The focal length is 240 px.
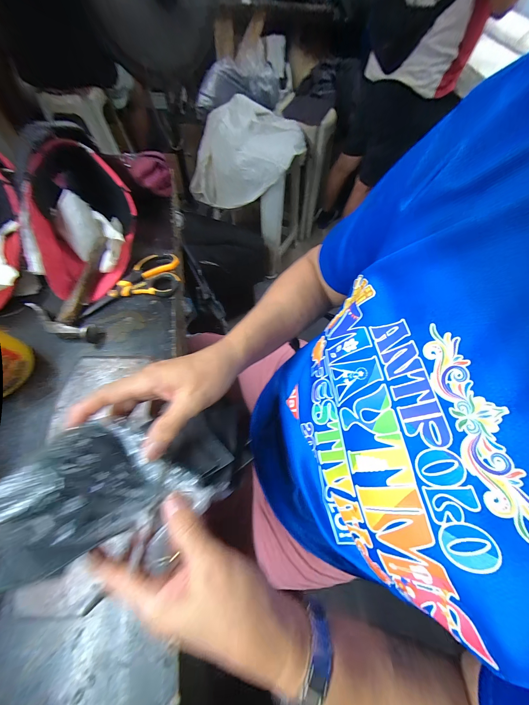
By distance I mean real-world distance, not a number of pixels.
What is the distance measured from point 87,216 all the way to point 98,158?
11.1 cm

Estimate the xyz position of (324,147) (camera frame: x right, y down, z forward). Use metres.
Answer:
(0.281, -0.961, 1.135)

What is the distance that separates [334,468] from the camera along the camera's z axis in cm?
20.1

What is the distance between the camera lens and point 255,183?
94.3 cm

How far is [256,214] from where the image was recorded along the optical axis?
1.72 metres

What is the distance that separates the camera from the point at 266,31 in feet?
3.56

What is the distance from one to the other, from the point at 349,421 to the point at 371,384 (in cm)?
3.5

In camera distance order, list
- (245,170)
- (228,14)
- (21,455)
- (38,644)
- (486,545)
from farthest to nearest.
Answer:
(228,14) → (245,170) → (21,455) → (38,644) → (486,545)

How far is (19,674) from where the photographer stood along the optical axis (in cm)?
22.2

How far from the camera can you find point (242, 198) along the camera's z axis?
3.191ft

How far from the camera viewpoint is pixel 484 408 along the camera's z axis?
0.449 ft

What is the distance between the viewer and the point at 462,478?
0.14 metres

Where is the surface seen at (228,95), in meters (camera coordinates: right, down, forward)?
(-0.180, -1.292, 1.215)

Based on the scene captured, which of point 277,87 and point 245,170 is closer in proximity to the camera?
point 245,170

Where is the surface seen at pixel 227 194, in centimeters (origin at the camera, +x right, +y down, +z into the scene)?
(-14.8, -63.4, 97.1)

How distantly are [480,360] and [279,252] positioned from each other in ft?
4.11

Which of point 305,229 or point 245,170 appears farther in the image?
point 305,229

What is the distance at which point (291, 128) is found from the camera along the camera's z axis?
930 mm

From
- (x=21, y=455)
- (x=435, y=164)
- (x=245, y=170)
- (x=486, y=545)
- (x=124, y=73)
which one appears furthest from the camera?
(x=124, y=73)

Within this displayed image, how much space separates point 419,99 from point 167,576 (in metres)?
1.29

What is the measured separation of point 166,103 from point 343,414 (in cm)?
196.3

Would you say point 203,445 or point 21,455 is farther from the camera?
point 21,455

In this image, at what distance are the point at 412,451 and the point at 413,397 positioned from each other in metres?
0.04
